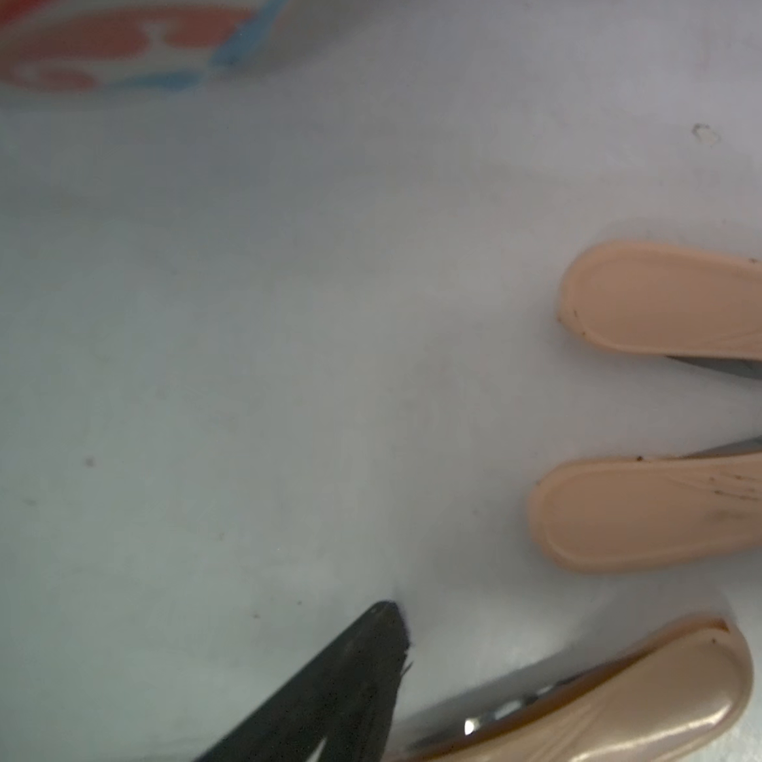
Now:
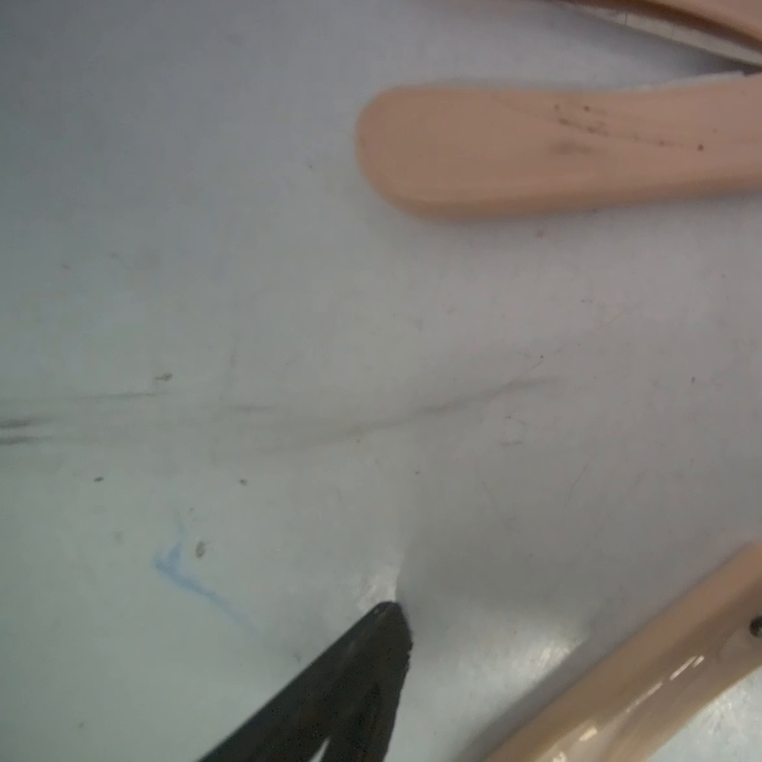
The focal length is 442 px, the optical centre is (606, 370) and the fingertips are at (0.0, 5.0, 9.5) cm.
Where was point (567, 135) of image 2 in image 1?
[722, 504]
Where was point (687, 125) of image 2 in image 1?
out of view
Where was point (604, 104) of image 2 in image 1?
[753, 471]
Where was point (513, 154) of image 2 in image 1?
[673, 524]
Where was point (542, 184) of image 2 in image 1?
[699, 546]
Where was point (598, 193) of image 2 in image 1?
[746, 545]
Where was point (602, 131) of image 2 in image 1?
[753, 497]
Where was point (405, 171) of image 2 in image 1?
[578, 546]
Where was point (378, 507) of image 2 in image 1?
out of view
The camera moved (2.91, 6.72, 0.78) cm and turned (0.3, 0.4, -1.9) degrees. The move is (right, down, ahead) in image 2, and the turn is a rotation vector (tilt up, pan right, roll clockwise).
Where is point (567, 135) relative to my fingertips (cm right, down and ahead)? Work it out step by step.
In image 1: (722, 504)
Lens distortion: small
Corrected for the turn = (722, 504) rotated by (-0.3, -0.4, 1.9) degrees = (714, 510)
Shift in y = 510 - 135 = 375 px
Pixels from centre = 510 - 370 = 140 px
Depth = (focal length · move down - pixels from centre · move ahead) / shift = (442 · 6.72 - 140 · 0.78) / 375 = (2970.24 - 109.2) / 375 = 2861.04 / 375 = 7.6 cm
Right of the camera ≈ -0.7 cm
Down from the camera ≈ -3.8 cm
Offset = (right, down, depth) - fingertips = (-0.7, -3.8, 7.6) - (0.0, 5.0, 9.5) = (-0.7, -8.8, -1.9) cm
Between the fingers? no
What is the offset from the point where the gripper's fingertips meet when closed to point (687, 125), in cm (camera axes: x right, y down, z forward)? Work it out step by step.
In image 1: out of view, so can't triangulate
Estimated depth ≈ 8.4 cm
Right of the camera ≈ 1.5 cm
Down from the camera ≈ -4.4 cm
Offset = (right, down, depth) - fingertips = (1.5, -4.4, 8.4) - (0.0, 5.0, 9.5) = (1.5, -9.4, -1.1) cm
Between the fingers? no
